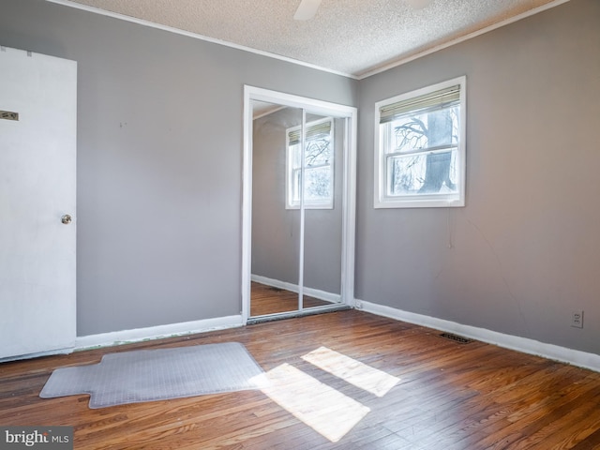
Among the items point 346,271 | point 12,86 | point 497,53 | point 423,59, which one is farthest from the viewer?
point 346,271

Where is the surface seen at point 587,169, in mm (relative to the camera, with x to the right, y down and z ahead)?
(1904, -370, 2596)

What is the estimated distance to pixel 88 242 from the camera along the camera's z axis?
2910 millimetres

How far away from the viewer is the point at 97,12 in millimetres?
2908

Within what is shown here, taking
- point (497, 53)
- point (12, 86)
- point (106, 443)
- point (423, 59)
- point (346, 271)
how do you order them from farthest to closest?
point (346, 271) > point (423, 59) > point (497, 53) > point (12, 86) > point (106, 443)

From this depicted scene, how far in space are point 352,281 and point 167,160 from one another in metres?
2.31

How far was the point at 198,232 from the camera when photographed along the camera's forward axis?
11.1 feet

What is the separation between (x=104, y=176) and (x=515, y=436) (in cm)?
304

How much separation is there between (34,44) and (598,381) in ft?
14.1

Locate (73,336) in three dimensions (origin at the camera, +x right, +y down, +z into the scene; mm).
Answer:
(-1589, 780, 2750)

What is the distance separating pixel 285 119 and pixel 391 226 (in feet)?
4.99

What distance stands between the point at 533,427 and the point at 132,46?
358cm

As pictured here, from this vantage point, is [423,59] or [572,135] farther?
[423,59]

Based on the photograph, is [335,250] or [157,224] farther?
[335,250]

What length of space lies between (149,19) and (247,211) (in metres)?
1.72

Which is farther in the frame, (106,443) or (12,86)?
(12,86)

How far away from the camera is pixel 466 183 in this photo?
328 cm

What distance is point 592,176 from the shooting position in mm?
2574

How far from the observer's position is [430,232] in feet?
11.7

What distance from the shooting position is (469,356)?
2820mm

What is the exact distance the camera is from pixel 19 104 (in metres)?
2.54

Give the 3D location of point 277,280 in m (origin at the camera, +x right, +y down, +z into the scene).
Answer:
(-0.24, 0.58, 4.04)

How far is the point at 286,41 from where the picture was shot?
3438mm
